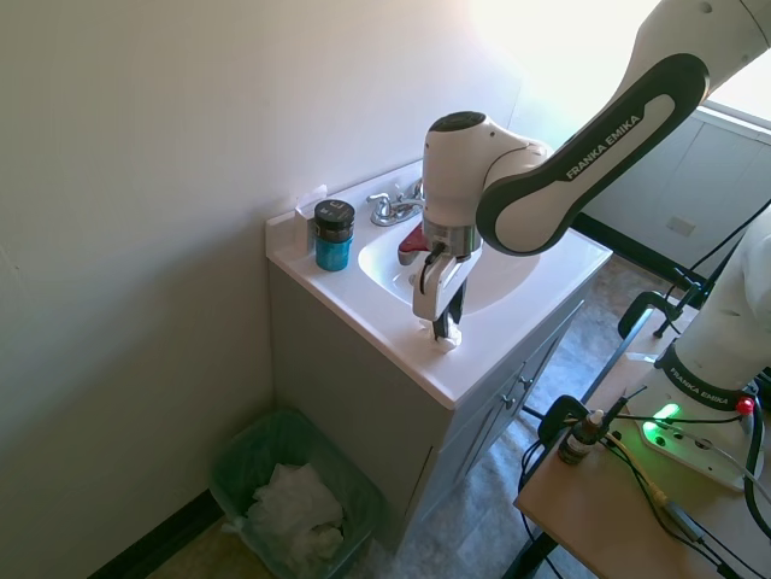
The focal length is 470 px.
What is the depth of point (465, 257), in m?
0.672
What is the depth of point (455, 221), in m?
0.620
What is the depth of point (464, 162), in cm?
57.1
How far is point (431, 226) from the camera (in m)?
0.639
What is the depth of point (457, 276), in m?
0.694
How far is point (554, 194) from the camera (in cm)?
49.2
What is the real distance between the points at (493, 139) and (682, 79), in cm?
19.9
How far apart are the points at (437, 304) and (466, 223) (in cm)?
11.6
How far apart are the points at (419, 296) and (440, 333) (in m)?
0.131
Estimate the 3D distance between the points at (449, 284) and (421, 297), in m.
0.056
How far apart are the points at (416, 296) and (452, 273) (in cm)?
7.1
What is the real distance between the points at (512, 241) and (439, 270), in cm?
13.1
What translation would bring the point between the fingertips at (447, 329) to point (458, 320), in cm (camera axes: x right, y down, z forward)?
2.0, -1.5, 1.2
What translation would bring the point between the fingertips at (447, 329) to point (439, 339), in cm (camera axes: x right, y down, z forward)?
-1.7, 1.3, -2.6
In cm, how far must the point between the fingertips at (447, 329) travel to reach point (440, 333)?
4.3
